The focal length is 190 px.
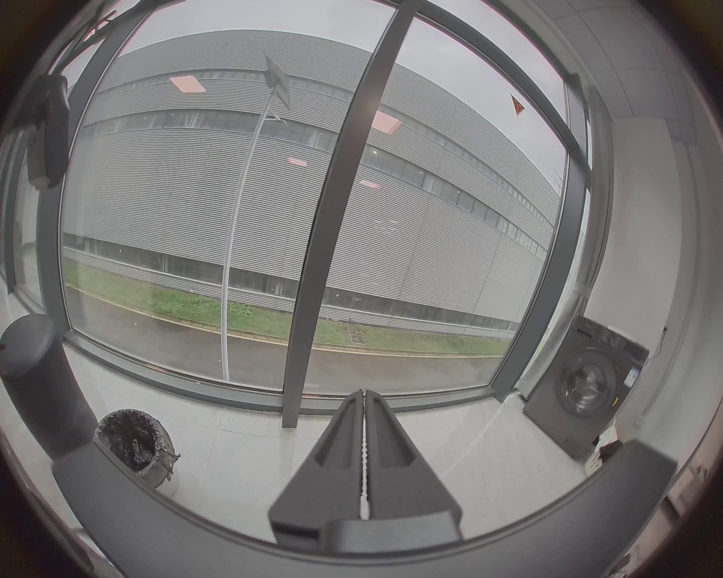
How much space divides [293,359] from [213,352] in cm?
41.6

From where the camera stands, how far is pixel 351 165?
46.9cm

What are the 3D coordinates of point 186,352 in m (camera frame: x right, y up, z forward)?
(-0.759, -0.269, 0.657)

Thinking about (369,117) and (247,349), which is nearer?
(369,117)

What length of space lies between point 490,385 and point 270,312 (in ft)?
5.540

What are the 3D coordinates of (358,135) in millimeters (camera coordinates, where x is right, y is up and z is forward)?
(-6, 416, 444)

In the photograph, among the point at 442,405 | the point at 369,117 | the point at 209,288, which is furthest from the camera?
the point at 442,405

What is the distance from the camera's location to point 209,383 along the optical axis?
2.323 ft

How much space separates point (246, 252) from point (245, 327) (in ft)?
0.971

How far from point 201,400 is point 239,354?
29.8 centimetres

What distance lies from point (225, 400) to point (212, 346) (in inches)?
9.76

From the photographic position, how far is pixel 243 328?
698 millimetres

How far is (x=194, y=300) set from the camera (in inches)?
24.22

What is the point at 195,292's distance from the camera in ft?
1.997

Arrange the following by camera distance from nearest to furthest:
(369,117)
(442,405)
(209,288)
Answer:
(369,117), (209,288), (442,405)

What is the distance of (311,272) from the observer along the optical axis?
1.757 feet

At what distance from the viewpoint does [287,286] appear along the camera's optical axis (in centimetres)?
69.7

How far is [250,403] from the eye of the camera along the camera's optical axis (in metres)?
0.710

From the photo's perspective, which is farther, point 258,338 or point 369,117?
point 258,338

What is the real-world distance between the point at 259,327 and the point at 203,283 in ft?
0.902

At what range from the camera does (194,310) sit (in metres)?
0.625

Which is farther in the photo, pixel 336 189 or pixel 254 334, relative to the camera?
pixel 254 334

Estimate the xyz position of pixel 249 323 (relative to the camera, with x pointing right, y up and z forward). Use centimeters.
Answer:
(-43.5, -13.2, 70.1)
